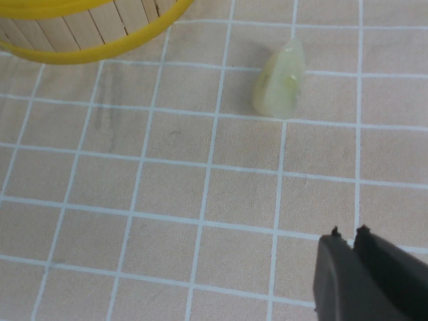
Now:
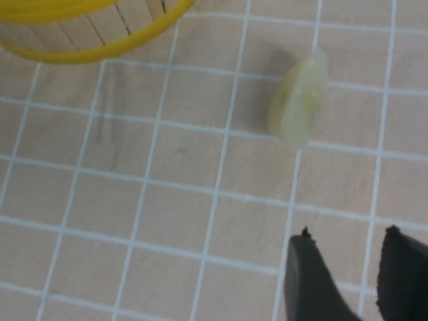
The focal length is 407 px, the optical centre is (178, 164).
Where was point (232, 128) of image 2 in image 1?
[221, 111]
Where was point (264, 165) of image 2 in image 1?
[252, 140]
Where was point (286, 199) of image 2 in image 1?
[275, 168]
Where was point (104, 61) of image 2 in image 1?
[102, 61]
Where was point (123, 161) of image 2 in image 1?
[122, 143]
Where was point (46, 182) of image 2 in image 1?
[48, 165]
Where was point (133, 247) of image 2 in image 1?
[133, 217]
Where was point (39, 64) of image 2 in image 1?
[43, 65]
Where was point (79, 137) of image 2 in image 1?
[80, 125]
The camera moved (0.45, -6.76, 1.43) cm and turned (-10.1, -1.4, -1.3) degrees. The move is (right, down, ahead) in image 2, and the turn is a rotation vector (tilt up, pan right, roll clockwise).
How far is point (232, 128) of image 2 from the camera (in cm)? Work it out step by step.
Match in image 1: (221, 111)
Lens distortion: small
With the camera's turn undone = (221, 111) rotated by (10.1, 1.4, 1.3) degrees = (235, 36)
Parallax in y = 36 − 128 = -92 px
Pixels from centre = 36 − 164 = -128 px
Depth = (focal length × move down − pixels from centre × move ahead) ÷ parallax = (407 × (-6.76) − (-128) × 1.43) ÷ (-92) = (-2751.32 − (-183.04)) ÷ (-92) = -2568.28 ÷ (-92) = 27.9 cm
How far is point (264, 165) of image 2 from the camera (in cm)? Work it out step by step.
Match in image 1: (252, 140)
Lens distortion: small
With the camera's turn undone = (252, 140) rotated by (10.1, 1.4, 1.3) degrees = (266, 68)
Parallax in y = 68 − 165 = -97 px
Pixels from centre = 68 − 164 = -96 px
Depth = (focal length × move down − pixels from centre × move ahead) ÷ parallax = (407 × (-6.76) − (-96) × 1.43) ÷ (-97) = (-2751.32 − (-137.28)) ÷ (-97) = -2614.04 ÷ (-97) = 26.9 cm
